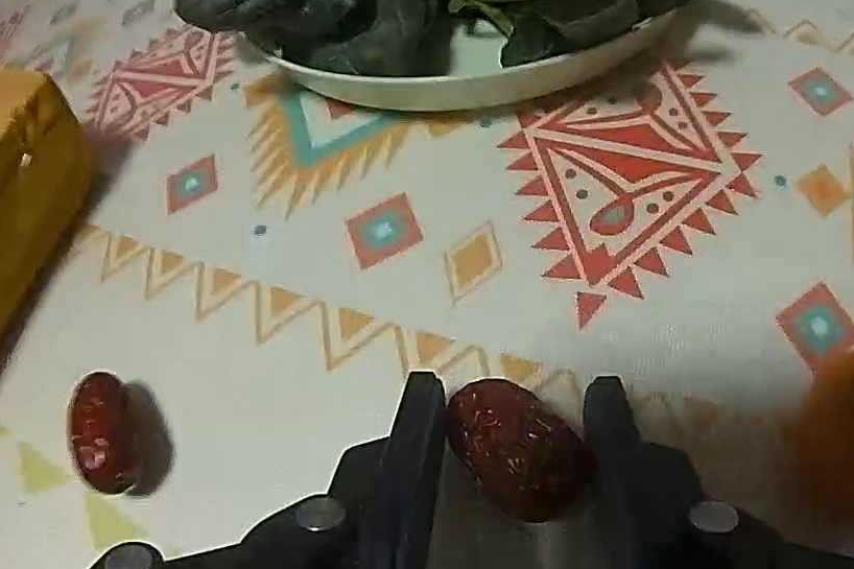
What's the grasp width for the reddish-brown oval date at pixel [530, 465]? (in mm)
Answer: 18 mm
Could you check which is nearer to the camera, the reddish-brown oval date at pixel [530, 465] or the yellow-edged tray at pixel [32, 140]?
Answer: the reddish-brown oval date
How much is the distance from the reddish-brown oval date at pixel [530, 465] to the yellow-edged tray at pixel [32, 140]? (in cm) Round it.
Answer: 17 cm
